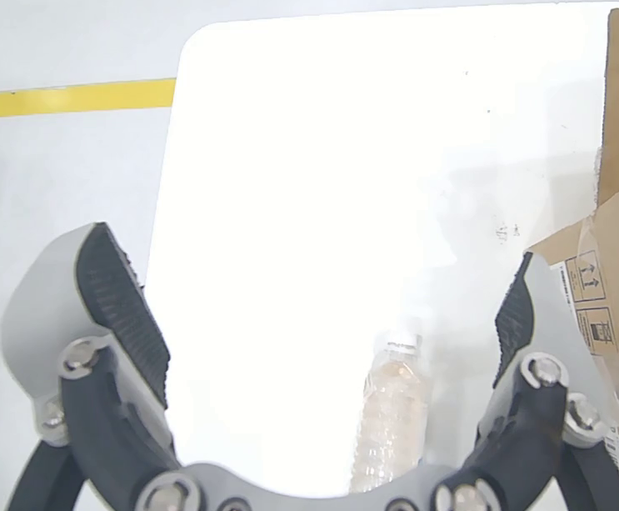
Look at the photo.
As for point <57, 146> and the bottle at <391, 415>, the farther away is point <57, 146>.
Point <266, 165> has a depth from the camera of 0.481 m.
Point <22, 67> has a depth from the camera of 1.361 m.
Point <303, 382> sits 0.429 m from the camera.
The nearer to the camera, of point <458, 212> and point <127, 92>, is point <458, 212>.
